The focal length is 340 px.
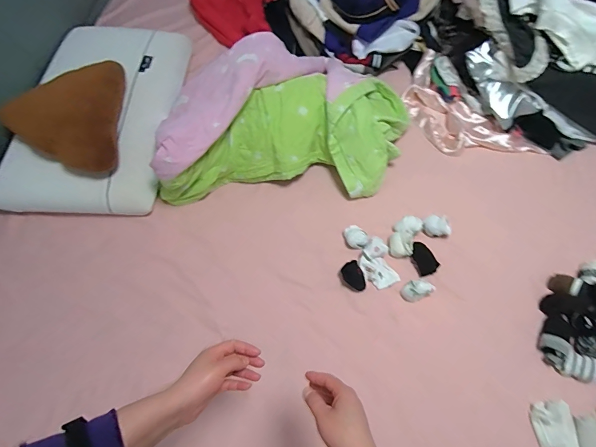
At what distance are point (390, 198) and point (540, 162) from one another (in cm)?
52.6

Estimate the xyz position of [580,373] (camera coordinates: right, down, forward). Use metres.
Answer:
(0.679, 0.362, 0.756)

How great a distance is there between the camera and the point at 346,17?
1.086m

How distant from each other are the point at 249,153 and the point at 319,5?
544 millimetres

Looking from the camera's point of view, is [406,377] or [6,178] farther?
[6,178]

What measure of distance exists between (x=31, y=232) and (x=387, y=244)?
968 mm

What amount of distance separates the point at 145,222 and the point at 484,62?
1.118m

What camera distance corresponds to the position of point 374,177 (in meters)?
0.977

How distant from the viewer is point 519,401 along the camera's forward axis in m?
0.754

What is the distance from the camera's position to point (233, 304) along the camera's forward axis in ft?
3.158

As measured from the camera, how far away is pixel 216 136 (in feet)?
2.929

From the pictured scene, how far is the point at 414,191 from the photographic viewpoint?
3.308 feet

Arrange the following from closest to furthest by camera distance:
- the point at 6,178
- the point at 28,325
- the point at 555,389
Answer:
the point at 555,389 < the point at 28,325 < the point at 6,178

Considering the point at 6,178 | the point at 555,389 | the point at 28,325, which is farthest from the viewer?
the point at 6,178

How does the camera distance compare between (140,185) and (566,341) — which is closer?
(566,341)

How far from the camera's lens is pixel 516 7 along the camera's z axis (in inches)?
35.38

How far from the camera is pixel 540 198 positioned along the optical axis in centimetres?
99.1

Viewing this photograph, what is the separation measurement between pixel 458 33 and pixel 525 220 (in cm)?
63.8

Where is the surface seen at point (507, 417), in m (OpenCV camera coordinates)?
(0.485, 0.450, 0.747)

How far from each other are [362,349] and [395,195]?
448 mm

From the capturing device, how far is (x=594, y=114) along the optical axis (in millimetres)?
1100

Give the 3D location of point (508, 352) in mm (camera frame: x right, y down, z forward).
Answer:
(522, 319, 800)

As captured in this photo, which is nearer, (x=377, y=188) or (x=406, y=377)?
(x=406, y=377)
